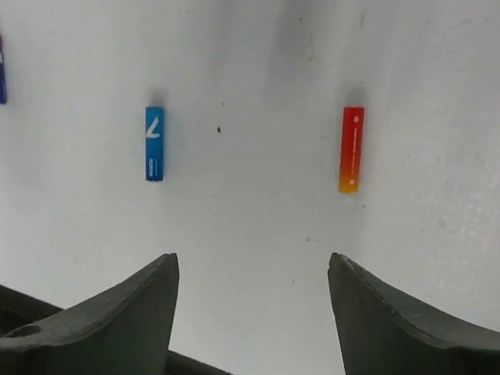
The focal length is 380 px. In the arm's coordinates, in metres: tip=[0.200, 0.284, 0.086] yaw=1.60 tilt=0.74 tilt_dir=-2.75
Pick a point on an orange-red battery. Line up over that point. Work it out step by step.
Orange-red battery: pixel (353, 114)
Spot straight below the gripper: (292, 224)
Gap right in the image ≈ 0.032 m
Gap up in the image ≈ 0.059 m
Image right, in the arm's axes = (cos(yaw), sin(yaw)) = (cos(1.60), sin(1.60)) = (-0.029, 1.000)
Image up, in the arm's axes = (-sin(yaw), cos(yaw)) = (-1.000, -0.029)
Move = gap right × image right + gap up × image up = 0.032 × (-0.029, 1.000) + 0.059 × (-1.000, -0.029) = (-0.060, 0.030) m
Goal = tip + move = (0.200, 0.284) + (-0.060, 0.030) = (0.140, 0.314) m
Distance to move = √((-0.060)² + 0.030²) = 0.067 m
Lined up to begin with (within 0.02 m)? 0.067 ≥ 0.02, so no
